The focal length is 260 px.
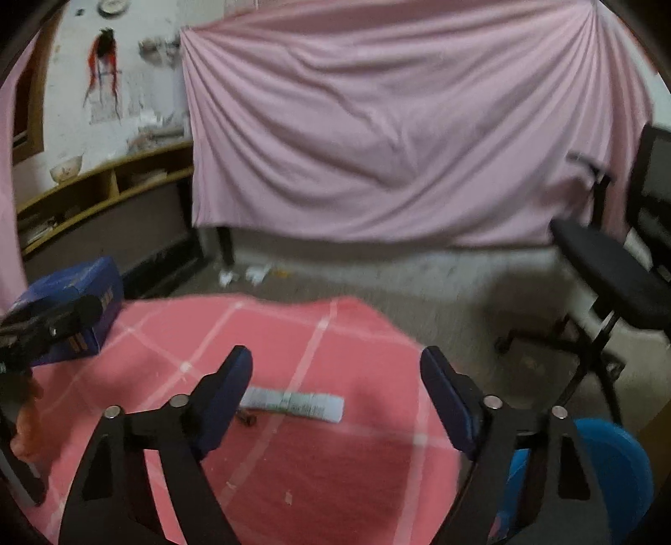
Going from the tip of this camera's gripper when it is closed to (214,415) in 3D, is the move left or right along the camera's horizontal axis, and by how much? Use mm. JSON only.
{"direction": "left", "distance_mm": 39}

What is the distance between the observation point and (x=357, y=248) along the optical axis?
108.1 centimetres

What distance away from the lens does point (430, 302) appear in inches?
41.33

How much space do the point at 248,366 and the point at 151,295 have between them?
1.395m

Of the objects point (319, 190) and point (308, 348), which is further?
point (319, 190)

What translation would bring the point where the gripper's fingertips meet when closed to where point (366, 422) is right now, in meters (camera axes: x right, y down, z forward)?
(0.023, 0.066, 0.035)

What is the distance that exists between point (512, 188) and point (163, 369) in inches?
38.41

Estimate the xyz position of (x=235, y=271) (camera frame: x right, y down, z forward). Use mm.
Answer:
(-525, -45, 1325)

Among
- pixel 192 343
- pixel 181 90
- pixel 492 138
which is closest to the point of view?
pixel 192 343

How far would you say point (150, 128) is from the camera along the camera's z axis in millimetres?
820

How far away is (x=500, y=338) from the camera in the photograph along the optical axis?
79.0cm

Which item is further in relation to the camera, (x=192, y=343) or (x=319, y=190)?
(x=319, y=190)

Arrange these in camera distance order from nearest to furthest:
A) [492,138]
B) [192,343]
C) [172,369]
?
[172,369] → [192,343] → [492,138]

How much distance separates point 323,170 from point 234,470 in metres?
0.931

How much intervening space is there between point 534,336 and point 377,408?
34.40 inches

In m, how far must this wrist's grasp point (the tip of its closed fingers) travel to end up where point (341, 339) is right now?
0.112

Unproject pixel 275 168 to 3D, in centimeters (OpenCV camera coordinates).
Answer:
(-22.6, -43.9, 93.4)

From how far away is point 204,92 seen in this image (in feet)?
2.686

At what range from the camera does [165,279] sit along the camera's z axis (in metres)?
1.243

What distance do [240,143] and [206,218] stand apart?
402mm

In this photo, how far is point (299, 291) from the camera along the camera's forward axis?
1163 millimetres

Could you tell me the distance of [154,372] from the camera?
19.1 centimetres

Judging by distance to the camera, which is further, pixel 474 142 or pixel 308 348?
pixel 474 142

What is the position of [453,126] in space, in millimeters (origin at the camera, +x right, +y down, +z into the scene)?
(386, -491, 653)

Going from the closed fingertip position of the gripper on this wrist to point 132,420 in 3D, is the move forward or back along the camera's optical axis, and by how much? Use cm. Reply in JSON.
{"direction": "back", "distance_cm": 7.4}

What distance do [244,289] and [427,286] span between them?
0.836m

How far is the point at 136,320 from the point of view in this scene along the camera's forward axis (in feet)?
0.821
